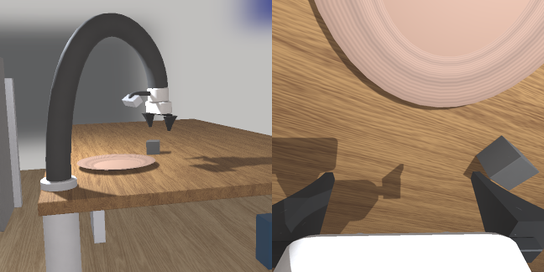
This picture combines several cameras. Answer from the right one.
The block near [506, 164] vs point [284, 162], which is nearer the lens?
A. point [284, 162]
B. the block near [506, 164]
=> B
Point [471, 129] vs point [449, 240], which is nearer the lens?
A. point [449, 240]
B. point [471, 129]
=> A
Point [299, 124] vs point [450, 71], which is nearer the lens?
A. point [450, 71]
B. point [299, 124]
=> A
Point [378, 193] vs point [441, 109], which is nearer the lens?
A. point [441, 109]
B. point [378, 193]
=> A
how far between the block near [506, 164] and point [441, 109]
A. 0.447 meters
B. 0.108 meters
C. 0.220 meters
=> B
